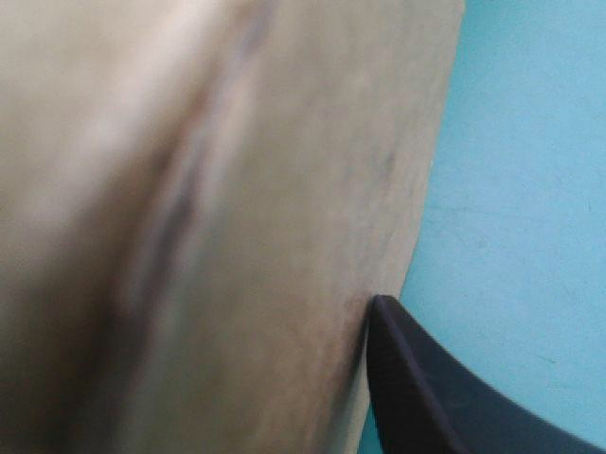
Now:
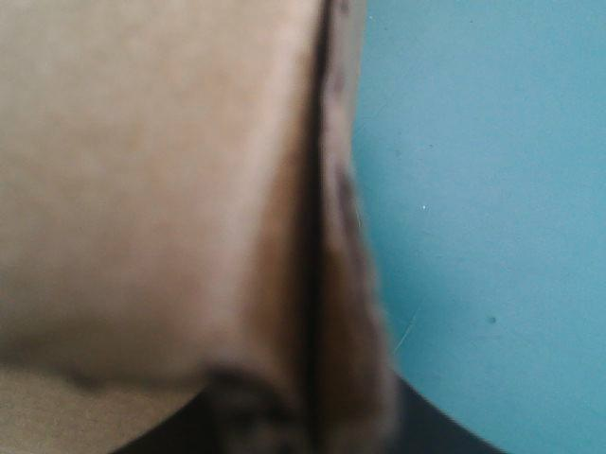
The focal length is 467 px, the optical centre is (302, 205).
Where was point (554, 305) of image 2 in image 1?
out of view
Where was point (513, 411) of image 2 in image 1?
out of view
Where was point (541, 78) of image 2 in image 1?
out of view
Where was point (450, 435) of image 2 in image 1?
on the gripper
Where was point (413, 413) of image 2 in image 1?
on the gripper
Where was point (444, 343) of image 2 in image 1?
out of view
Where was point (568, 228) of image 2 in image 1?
out of view
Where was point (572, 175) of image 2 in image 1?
out of view
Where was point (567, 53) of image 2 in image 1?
out of view
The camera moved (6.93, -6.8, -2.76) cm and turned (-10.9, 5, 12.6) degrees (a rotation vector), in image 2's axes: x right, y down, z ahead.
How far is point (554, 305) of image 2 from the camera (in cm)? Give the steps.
In image 1: out of view, so can't triangulate
Depth ≈ 21.2 cm
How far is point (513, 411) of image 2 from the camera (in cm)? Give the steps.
In image 1: out of view, so can't triangulate
Depth ≈ 21.1 cm
